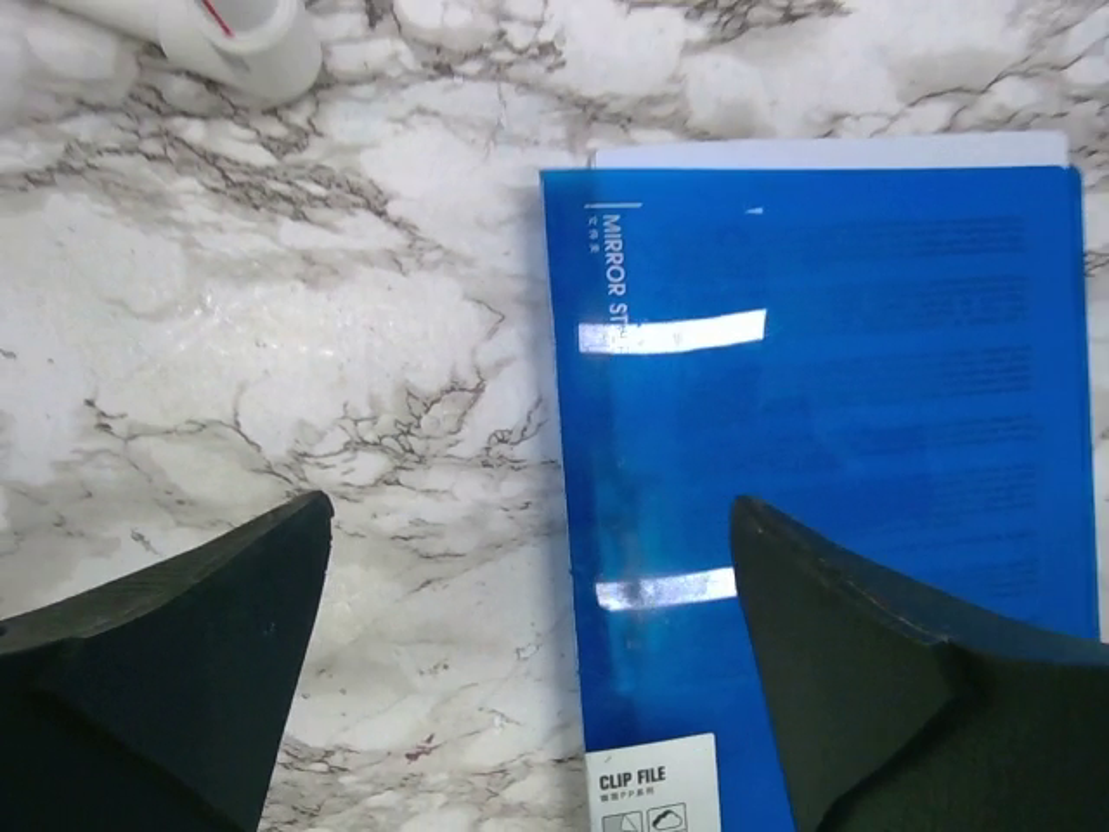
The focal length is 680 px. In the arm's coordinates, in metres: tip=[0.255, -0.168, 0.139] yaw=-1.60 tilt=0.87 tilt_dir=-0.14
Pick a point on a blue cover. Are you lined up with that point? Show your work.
Blue cover: pixel (907, 406)
Spot straight below the gripper: (503, 469)
Gap right in the image ≈ 0.172 m
Gap up in the image ≈ 0.025 m
Image right, in the arm's axes = (cos(yaw), sin(yaw)) = (cos(-1.60), sin(-1.60)) = (-0.029, -1.000)
Image up, in the arm's axes = (-sin(yaw), cos(yaw)) = (1.000, -0.029)
Move = gap right × image right + gap up × image up = 0.172 × (-0.029, -1.000) + 0.025 × (1.000, -0.029) = (0.020, -0.173) m
New position = tip + move = (0.255, -0.168) + (0.020, -0.173) = (0.275, -0.341) m
Length of the move = √(0.020² + (-0.173)²) = 0.174 m
Lined up (within 0.02 m)? 0.174 ≥ 0.02, so no
